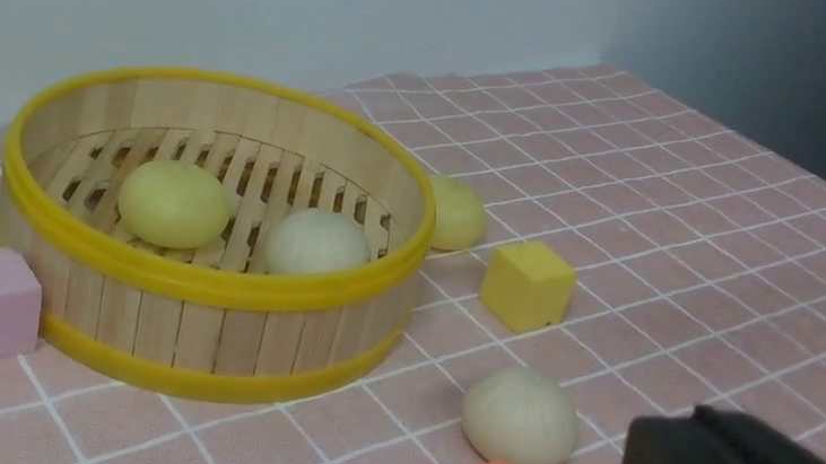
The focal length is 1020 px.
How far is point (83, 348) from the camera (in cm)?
44.9
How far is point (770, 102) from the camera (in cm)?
118.8
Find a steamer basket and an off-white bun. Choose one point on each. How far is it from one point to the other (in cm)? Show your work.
Steamer basket: pixel (199, 330), depth: about 43.6 cm
Off-white bun: pixel (521, 418), depth: about 44.5 cm
Offset across the image: about 14.5 cm
Depth offset = 44.5 - 43.6 = 0.9 cm
Distance = sqrt(offset across the image^2 + depth offset^2) = sqrt(14.5^2 + 0.9^2) = 14.5 cm
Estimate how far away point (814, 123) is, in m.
1.289
